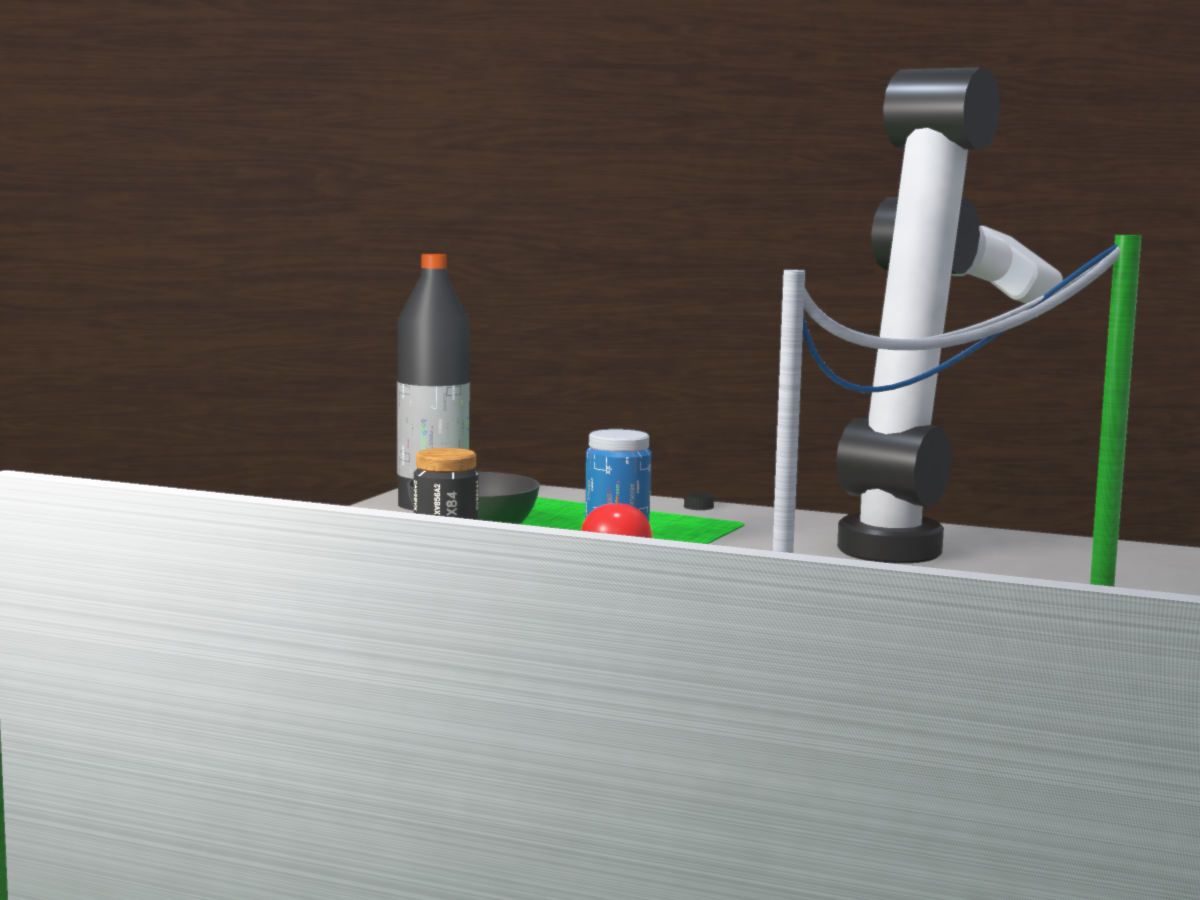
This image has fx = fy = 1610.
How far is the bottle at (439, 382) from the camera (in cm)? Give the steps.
Actual size ~ 8.5 cm
Opposite edges: (398, 382), (468, 382)
Size in pixels = 468 - 398 = 70 px
Distance from the camera = focal length * actual size / size in pixels = 1610 * 8.5 / 70 = 195.5 cm
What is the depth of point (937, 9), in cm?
439.1
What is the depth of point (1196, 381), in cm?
469.6
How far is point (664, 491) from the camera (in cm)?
450.3
